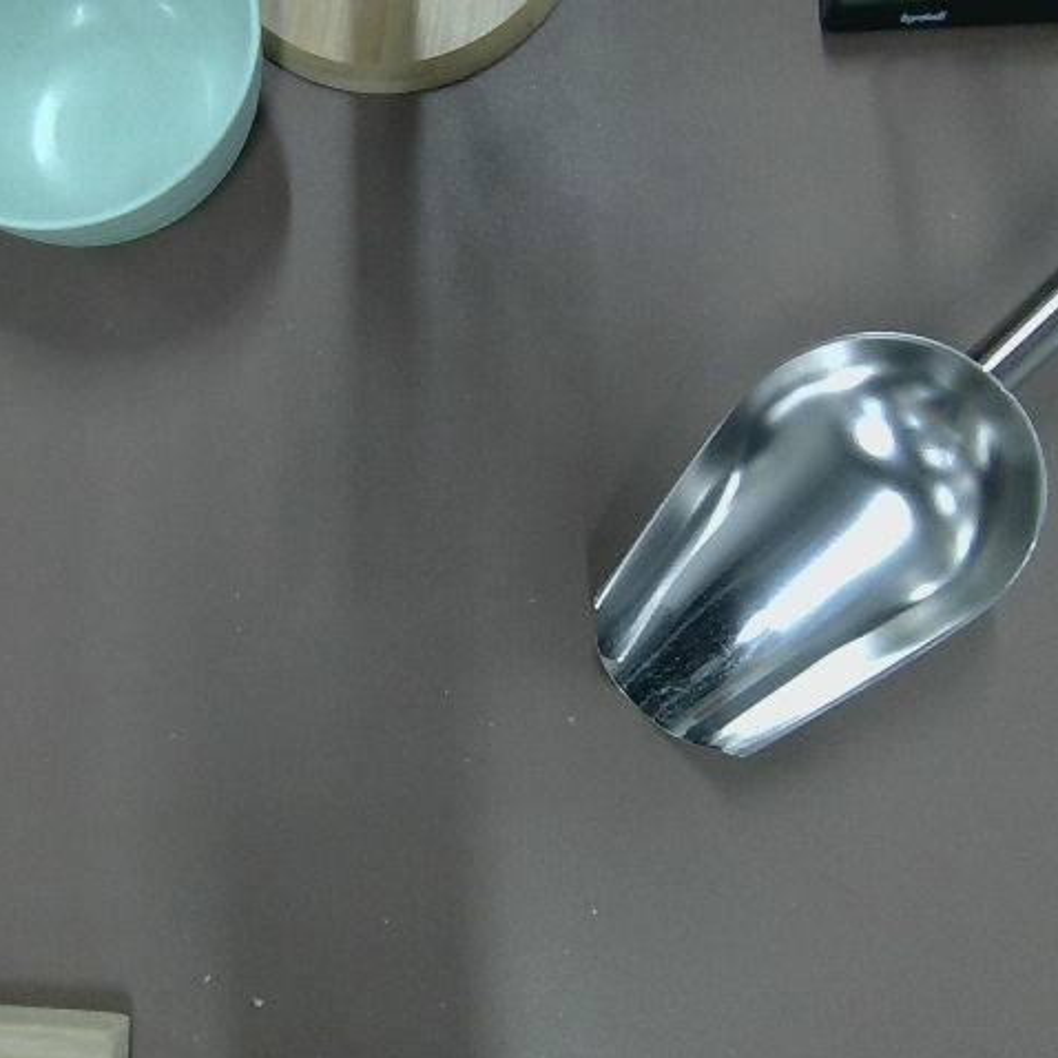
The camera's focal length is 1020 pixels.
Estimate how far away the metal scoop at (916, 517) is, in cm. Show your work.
Physical size: about 9.7 cm
Edges: (811, 351), (979, 616)
Size in the image = sqrt((979 - 811)^2 + (616 - 351)^2) = 314 px
Depth = focal length * physical size / size in the image = 1020 * 9.7 / 314 = 31.5 cm
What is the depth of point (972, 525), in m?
0.320
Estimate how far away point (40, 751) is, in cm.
36.8
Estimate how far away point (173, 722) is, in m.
0.365
